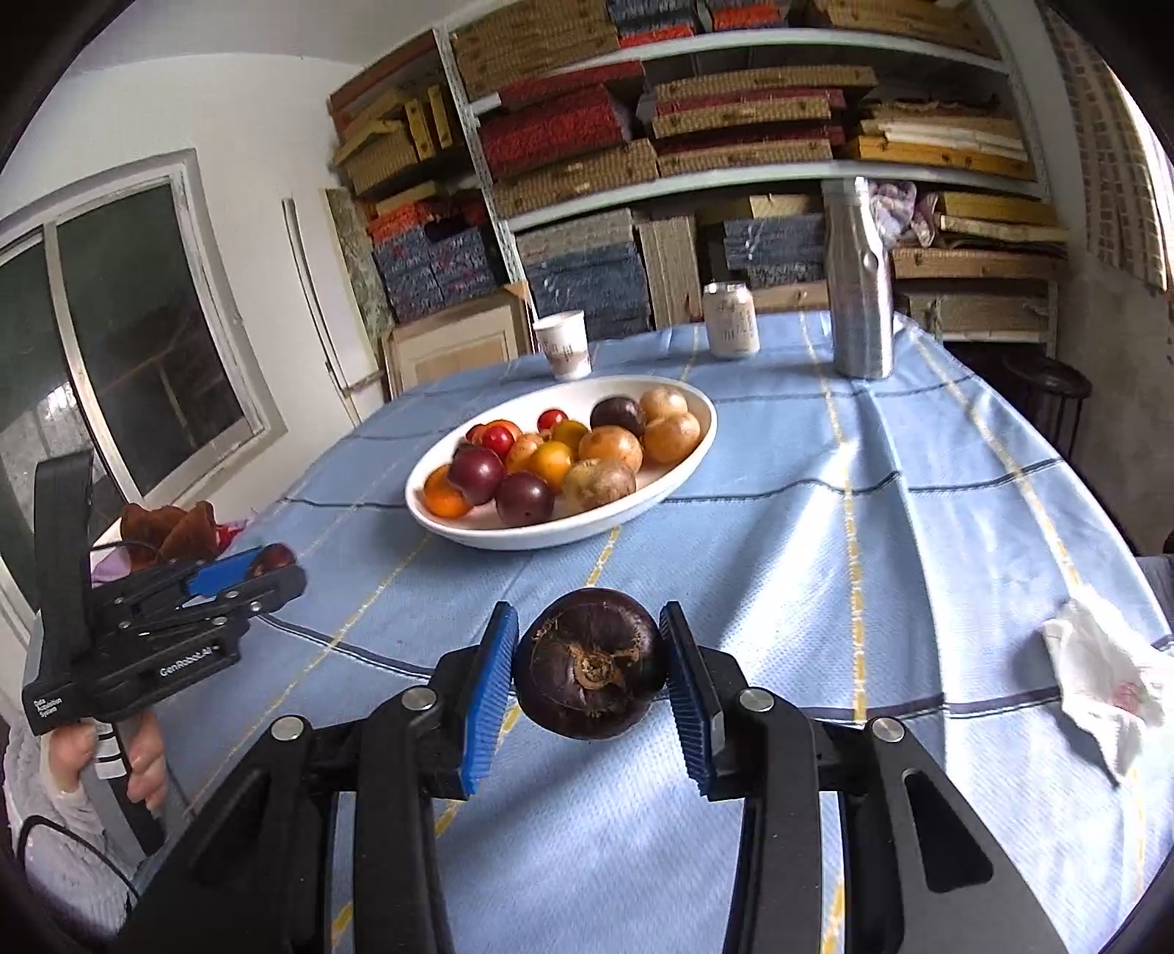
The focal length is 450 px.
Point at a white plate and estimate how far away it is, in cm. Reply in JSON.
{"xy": [515, 538], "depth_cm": 26.0}
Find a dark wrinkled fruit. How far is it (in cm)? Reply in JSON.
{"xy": [593, 657], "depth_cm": 10.3}
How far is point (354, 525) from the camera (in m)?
0.409
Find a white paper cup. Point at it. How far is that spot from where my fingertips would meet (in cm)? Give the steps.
Where the fingertips would meet: pixel (594, 625), depth ≈ 12.9 cm
White paper cup: pixel (560, 332), depth ≈ 56.8 cm
Forward = object depth − fingertip depth = 56.8 − 12.9 = 43.9 cm
Right of the fingertips ≈ -4.1 cm
Down from the fingertips ≈ -25.8 cm
Distance = √(forward² + right² + down²) = √(43.9² + (-4.1)² + (-25.8)²) = 51.1 cm
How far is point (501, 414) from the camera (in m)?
0.453
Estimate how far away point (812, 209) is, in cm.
108.4
